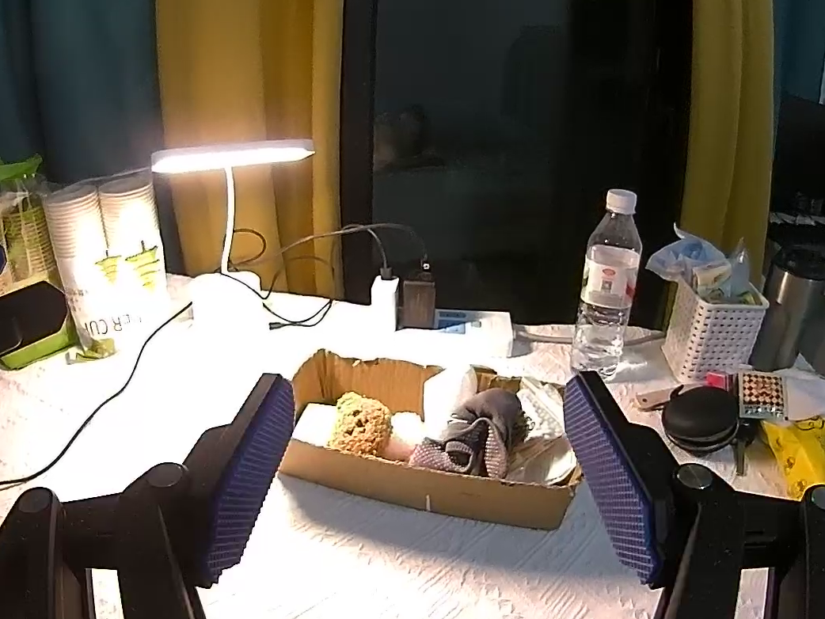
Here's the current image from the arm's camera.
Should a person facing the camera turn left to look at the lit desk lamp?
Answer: no
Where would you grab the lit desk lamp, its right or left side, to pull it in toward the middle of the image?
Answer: right
